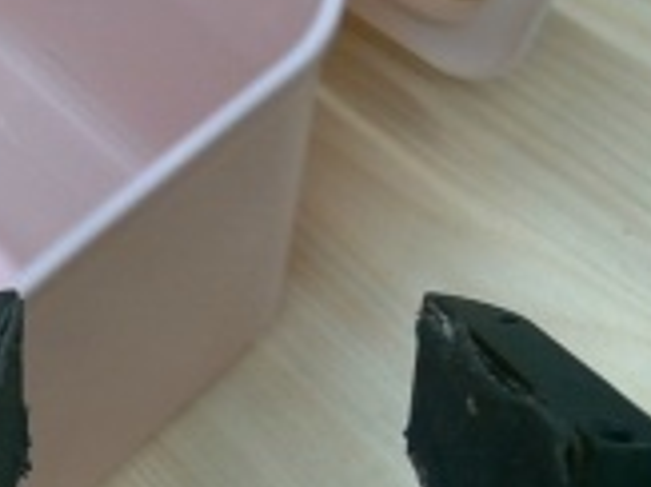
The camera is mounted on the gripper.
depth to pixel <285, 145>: 15 centimeters
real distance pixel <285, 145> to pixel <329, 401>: 11 centimeters
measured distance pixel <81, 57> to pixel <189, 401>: 11 centimeters
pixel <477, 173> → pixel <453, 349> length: 19 centimeters
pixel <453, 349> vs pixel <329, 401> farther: pixel <329, 401>
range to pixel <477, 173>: 28 centimeters
